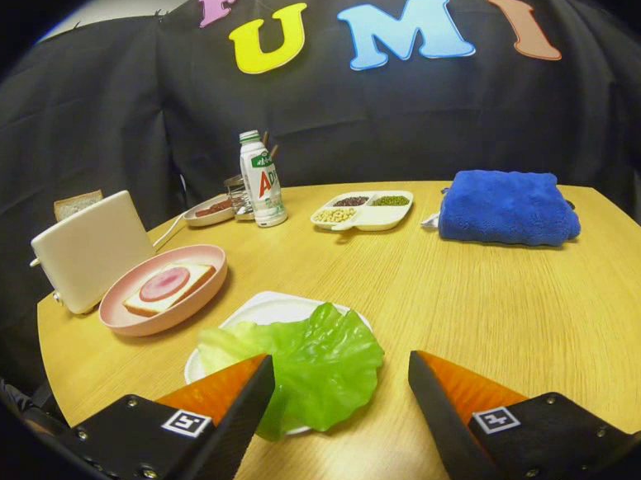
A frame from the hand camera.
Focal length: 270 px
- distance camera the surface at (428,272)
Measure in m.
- 0.272 m or so.
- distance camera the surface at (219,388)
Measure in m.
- 0.103 m or so.
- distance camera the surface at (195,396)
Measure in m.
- 0.092 m or so.
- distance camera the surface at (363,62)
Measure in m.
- 0.661 m or so.
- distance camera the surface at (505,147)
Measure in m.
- 0.521 m or so.
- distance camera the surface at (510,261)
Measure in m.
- 0.250 m or so.
